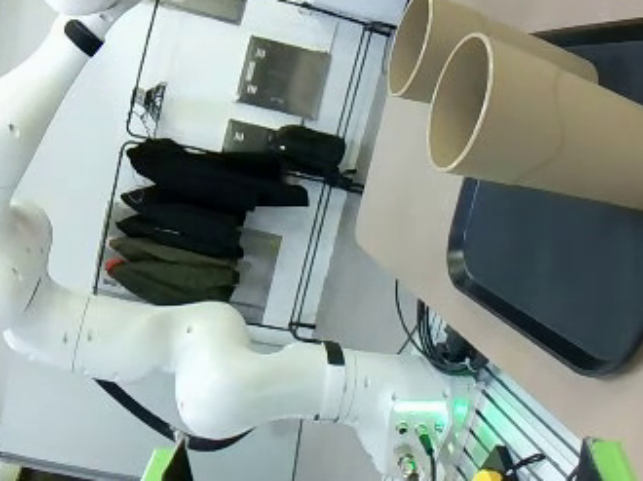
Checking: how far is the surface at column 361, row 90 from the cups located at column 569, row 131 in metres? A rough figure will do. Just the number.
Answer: 4.0
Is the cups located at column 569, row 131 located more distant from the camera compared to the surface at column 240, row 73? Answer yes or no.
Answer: no
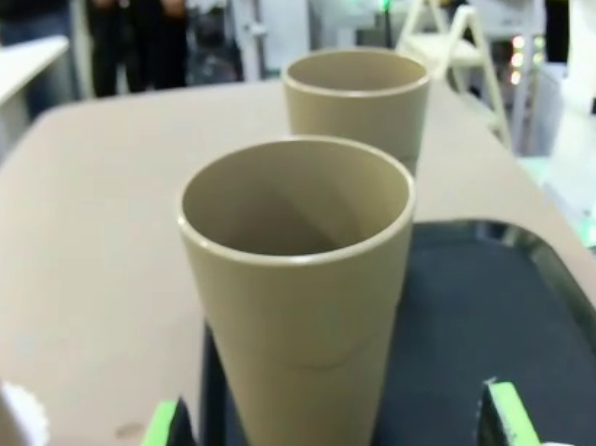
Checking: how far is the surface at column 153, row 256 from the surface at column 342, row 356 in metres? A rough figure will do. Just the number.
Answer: 0.3
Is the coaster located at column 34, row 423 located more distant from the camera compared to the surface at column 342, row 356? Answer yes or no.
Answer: yes
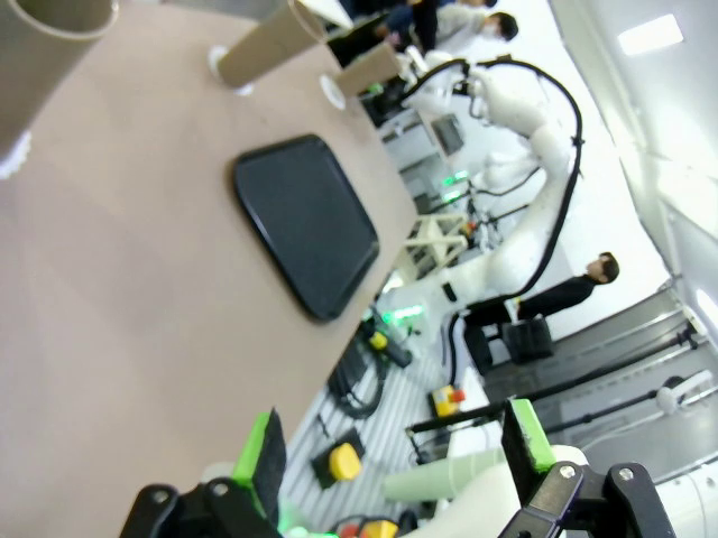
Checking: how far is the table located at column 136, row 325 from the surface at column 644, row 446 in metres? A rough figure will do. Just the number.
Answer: 3.6
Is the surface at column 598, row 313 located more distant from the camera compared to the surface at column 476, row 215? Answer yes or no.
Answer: yes
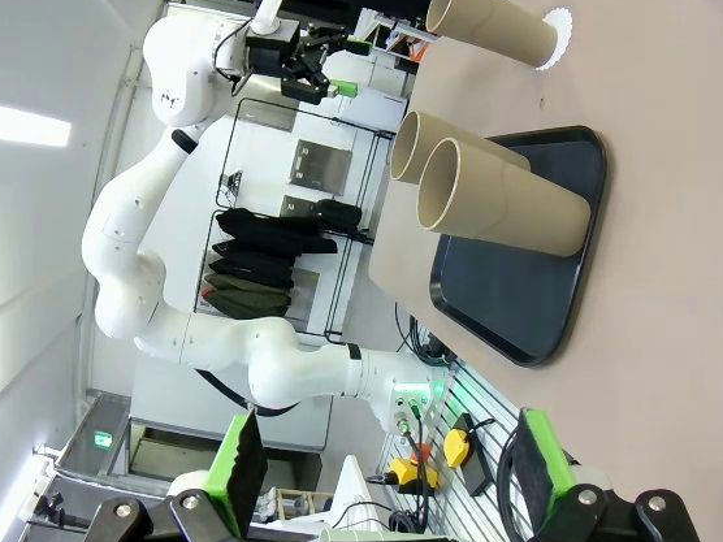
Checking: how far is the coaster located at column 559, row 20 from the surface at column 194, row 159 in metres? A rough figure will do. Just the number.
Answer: 4.0
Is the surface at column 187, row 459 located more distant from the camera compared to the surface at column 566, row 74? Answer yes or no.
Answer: yes
